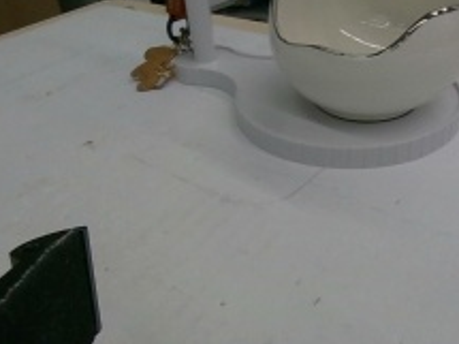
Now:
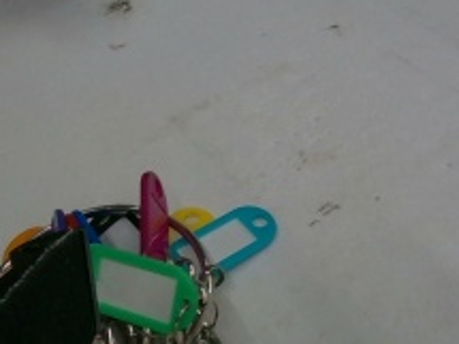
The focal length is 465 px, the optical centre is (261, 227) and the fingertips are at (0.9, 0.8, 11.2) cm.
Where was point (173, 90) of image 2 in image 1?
out of view
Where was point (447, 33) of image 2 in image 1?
[175, 134]
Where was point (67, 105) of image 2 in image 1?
out of view
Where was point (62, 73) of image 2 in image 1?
out of view
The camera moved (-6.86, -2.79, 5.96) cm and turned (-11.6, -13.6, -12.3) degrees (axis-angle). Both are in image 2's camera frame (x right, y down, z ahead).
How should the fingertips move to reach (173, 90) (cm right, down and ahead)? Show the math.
Same point in image 1: out of view, so can't triangulate
Estimated depth ≈ 25.7 cm
Right of the camera = (x − centre x) × depth / focal length = (173 − 261) × 25.7 / 465 = -4.9 cm
Down from the camera = (y − centre y) × depth / focal length = (90 − 227) × 25.7 / 465 = -7.6 cm
Offset = (right, down, depth) − fingertips = (-4.9, -7.6, 25.7) − (0.9, 0.8, 11.2) = (-5.8, -8.4, 14.5) cm
Between the fingers? no
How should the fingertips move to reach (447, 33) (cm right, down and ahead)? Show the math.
Same point in image 1: (175, 134)
Lens distortion: small
With the camera's turn undone = (175, 134) rotated by (11.6, 13.6, 12.3) degrees = (317, 27)
Shift in x = 317 − 447 = -130 px
Pixels from centre = 317 − 261 = 56 px
Depth = (focal length × move right − pixels from centre × move ahead) / shift = (465 × (-6.86) − 56 × 5.96) / (-130) = (-3189.9 − 333.76) / (-130) = -3523.66 / (-130) = 27.1 cm
Right of the camera = (x − centre x) × depth / focal length = (447 − 261) × 27.1 / 465 = 10.8 cm
Down from the camera = (y − centre y) × depth / focal length = (33 − 227) × 27.1 / 465 = -11.3 cm
Offset = (right, down, depth) − fingertips = (10.8, -11.3, 27.1) − (0.9, 0.8, 11.2) = (9.9, -12.1, 15.9) cm
Between the fingers? no
